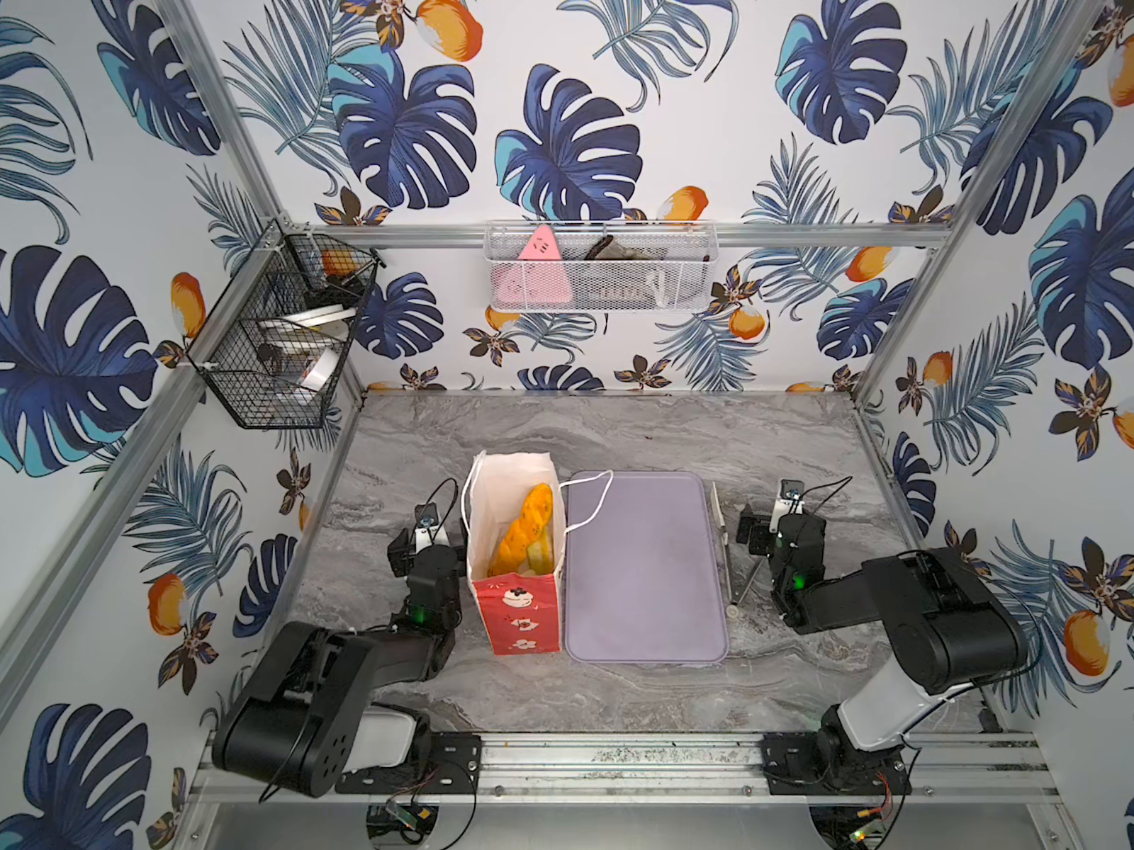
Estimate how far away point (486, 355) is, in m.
1.19
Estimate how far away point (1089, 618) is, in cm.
69.6
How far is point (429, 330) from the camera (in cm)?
113.7
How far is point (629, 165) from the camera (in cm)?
86.9
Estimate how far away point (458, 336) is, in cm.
115.1
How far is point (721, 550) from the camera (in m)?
0.96
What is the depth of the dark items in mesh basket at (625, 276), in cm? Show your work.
Actual size ≈ 11.1 cm
Endpoints: (625, 246), (625, 306)
Size in pixels = 306 - 246 = 60 px
Focal length ≈ 530 px
Depth = focal length · actual size / size in pixels = 530 · 11.1 / 60 = 98.0 cm
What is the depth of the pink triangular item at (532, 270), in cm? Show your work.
Actual size ≈ 11.9 cm
Endpoints: (532, 234), (532, 306)
Size in pixels = 306 - 234 = 72 px
Depth = focal length · actual size / size in pixels = 530 · 11.9 / 72 = 87.6 cm
